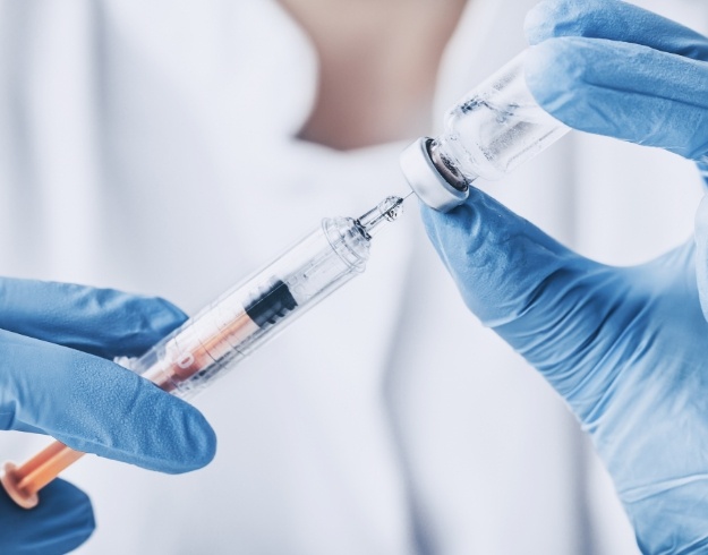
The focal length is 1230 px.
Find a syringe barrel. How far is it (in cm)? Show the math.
Pixel: (255, 308)
Edges: (153, 381), (364, 233)
Size in pixels = sqrt((364 - 153)**2 + (381 - 233)**2) = 258 px
Real size ~ 5.0 cm
Distance = focal length * real size / size in pixels = 1230 * 5.0 / 258 = 23.8 cm
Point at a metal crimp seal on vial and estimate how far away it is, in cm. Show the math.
Pixel: (428, 178)
Edges: (407, 147), (451, 208)
Size in pixels = sqrt((451 - 407)**2 + (208 - 147)**2) = 75 px
Real size ~ 1.4 cm
Distance = focal length * real size / size in pixels = 1230 * 1.4 / 75 = 23.0 cm
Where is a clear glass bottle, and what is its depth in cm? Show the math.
Pixel: (480, 138)
Edges: (414, 190), (534, 99)
Size in pixels = sqrt((534 - 414)**2 + (190 - 99)**2) = 151 px
Real size ~ 2.7 cm
Distance = focal length * real size / size in pixels = 1230 * 2.7 / 151 = 22.0 cm
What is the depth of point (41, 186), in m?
0.299
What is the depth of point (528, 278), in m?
0.251
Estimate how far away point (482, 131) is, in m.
0.221
